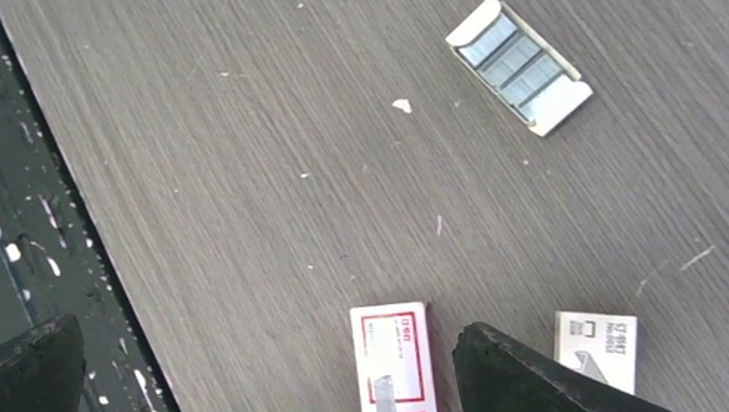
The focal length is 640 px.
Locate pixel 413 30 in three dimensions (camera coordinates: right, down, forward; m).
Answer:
(0.024, -0.091, 0.346)

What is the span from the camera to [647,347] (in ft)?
0.994

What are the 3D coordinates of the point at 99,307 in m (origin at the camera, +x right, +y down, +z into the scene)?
(-0.160, 0.061, 0.365)

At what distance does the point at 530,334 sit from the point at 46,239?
0.288m

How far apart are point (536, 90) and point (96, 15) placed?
0.873ft

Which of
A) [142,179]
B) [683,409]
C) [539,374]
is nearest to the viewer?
[539,374]

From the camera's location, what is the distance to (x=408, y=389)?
306 millimetres

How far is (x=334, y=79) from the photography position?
0.352 m

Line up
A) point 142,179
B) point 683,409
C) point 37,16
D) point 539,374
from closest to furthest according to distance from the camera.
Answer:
point 539,374
point 683,409
point 142,179
point 37,16

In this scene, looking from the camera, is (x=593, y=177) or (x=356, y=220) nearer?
(x=593, y=177)

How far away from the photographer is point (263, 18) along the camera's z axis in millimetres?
366

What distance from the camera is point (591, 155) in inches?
12.58

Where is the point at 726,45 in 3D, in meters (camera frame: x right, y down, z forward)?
(0.160, -0.071, 0.314)

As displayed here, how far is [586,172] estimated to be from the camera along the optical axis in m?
0.319

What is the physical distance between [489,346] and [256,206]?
24.0 cm

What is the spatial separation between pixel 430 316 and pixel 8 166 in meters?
0.285

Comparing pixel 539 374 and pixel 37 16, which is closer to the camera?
pixel 539 374

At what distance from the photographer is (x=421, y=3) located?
0.347 m

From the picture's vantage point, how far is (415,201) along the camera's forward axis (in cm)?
33.4

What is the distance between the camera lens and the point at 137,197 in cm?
36.9

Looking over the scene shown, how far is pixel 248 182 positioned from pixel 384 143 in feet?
0.256

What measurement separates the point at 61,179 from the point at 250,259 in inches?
5.47

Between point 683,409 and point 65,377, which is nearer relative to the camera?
point 65,377
